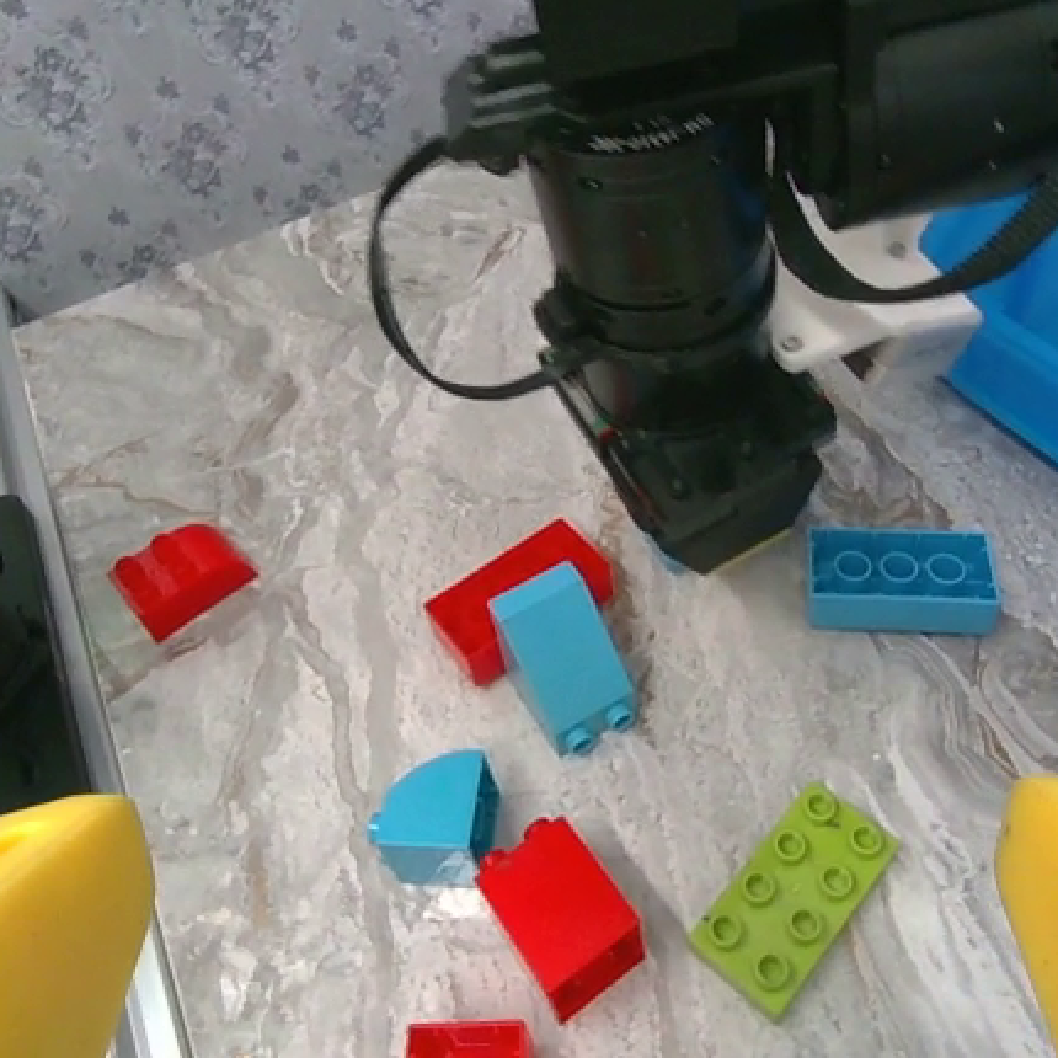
What is the real-world size of the lime green plate at (793, 896) at its longest (centimetres)? No need to be exact. 6 cm
Which one is closer up, the sloped light blue brick at (564, 653) or the red brick at (559, 914)? The red brick
I'd like to know the distance between the sloped light blue brick at (564, 653) and the red brick at (559, 914). Give it in centimetres. No need to be exact. 8 cm
